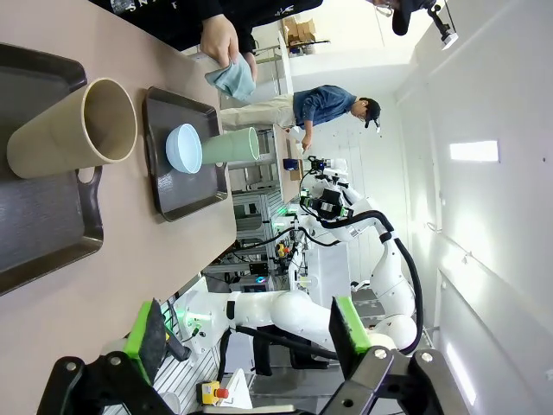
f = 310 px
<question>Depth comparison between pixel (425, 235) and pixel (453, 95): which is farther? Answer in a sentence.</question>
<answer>Comparing pixel (453, 95) and pixel (425, 235), the more distant object is pixel (425, 235).</answer>
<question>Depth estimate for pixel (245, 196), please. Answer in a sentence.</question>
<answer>The camera is separated from pixel (245, 196) by 2.43m.</answer>
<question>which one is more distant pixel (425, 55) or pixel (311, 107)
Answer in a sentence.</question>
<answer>Of pixel (425, 55) and pixel (311, 107), the one farther from the camera is pixel (425, 55).</answer>
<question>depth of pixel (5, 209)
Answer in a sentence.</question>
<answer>The z-distance from the camera to pixel (5, 209) is 0.27m.</answer>
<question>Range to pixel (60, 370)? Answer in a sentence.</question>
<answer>The estimated depth of pixel (60, 370) from the camera is 0.08m.</answer>
